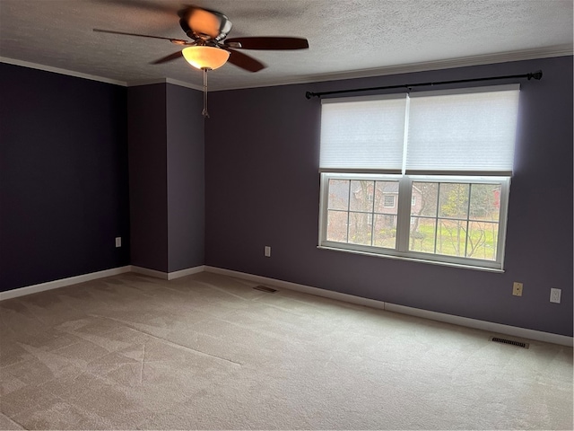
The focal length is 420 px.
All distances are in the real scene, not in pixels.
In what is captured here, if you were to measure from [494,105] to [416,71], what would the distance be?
0.75 meters

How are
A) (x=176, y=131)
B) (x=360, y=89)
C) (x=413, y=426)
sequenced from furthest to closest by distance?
(x=176, y=131)
(x=360, y=89)
(x=413, y=426)

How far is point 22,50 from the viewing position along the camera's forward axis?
360cm

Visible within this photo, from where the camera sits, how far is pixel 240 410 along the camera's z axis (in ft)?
7.79

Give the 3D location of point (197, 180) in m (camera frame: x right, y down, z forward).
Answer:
(-1.11, -0.44, 5.23)

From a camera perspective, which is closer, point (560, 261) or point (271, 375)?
point (271, 375)

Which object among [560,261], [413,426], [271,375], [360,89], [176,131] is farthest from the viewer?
[176,131]

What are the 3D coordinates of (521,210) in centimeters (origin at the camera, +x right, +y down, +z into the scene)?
(191, -4, 344)

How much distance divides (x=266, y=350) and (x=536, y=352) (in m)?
2.05

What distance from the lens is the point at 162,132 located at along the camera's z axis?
4.81 meters

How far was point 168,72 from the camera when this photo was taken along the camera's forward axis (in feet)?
14.3

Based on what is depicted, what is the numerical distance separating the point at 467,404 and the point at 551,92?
7.93 ft

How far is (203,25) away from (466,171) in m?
2.42

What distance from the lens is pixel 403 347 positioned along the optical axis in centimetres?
328

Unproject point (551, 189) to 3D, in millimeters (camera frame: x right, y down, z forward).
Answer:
(2078, -208, 3316)

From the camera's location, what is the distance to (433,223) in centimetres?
388

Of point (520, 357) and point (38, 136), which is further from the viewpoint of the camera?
point (38, 136)

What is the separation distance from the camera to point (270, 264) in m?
4.88

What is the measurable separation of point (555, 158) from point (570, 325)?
4.31 feet

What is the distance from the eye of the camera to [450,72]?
3.66 m

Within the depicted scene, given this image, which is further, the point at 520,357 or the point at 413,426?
the point at 520,357

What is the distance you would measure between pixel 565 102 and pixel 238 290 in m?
3.44

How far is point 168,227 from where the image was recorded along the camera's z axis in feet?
16.1
